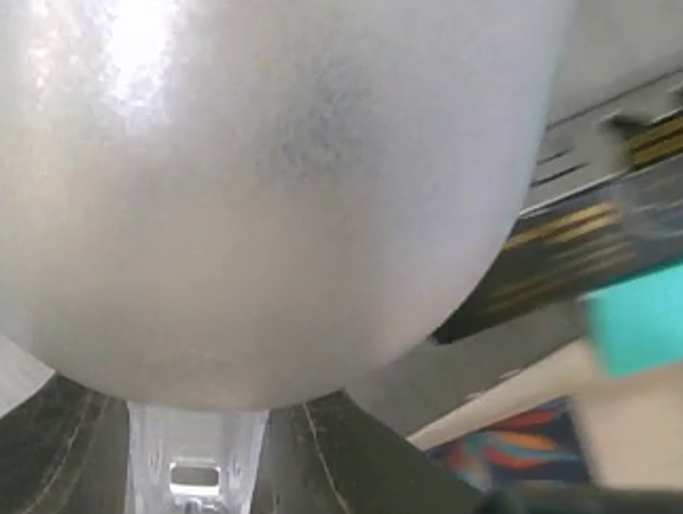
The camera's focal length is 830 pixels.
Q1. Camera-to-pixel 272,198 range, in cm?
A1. 7.6

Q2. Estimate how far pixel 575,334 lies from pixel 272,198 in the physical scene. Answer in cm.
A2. 32.2

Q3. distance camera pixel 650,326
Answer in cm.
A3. 32.4

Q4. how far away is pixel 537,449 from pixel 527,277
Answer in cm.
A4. 8.1

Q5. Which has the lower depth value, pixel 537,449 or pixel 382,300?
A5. pixel 382,300

